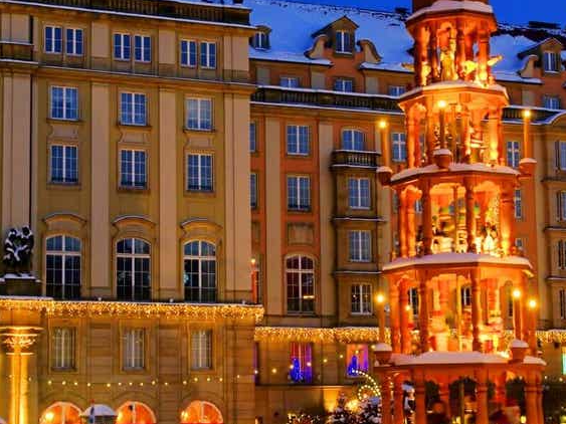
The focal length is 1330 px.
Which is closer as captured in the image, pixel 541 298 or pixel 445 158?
pixel 445 158

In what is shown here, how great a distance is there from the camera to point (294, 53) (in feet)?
210

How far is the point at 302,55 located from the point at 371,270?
36.5 feet

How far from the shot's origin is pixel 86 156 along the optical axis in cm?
5204

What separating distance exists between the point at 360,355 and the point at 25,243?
17678 millimetres

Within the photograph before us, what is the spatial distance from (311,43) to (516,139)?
11.1 meters

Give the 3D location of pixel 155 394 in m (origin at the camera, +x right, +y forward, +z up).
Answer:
(-4.95, 51.40, -7.08)

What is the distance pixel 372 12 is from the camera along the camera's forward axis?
70340 mm

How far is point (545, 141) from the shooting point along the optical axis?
213 feet

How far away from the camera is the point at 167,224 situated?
52.7 m

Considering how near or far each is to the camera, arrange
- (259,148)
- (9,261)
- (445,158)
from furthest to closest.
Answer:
(259,148) > (9,261) > (445,158)

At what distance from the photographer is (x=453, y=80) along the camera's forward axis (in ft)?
90.8

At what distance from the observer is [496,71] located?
6578 cm

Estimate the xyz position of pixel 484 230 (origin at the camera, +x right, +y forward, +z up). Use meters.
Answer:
(4.14, 27.51, -0.39)

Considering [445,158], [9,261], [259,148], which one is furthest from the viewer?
[259,148]

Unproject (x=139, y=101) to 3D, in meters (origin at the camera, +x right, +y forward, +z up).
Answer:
(-5.75, 53.33, 4.40)

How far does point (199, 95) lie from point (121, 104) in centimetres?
333

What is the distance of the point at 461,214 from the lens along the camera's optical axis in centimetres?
2941

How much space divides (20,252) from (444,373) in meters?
26.1

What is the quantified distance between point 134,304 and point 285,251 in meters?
10.4

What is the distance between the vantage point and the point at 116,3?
53246 mm

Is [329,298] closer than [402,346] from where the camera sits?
No

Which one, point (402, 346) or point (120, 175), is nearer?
point (402, 346)
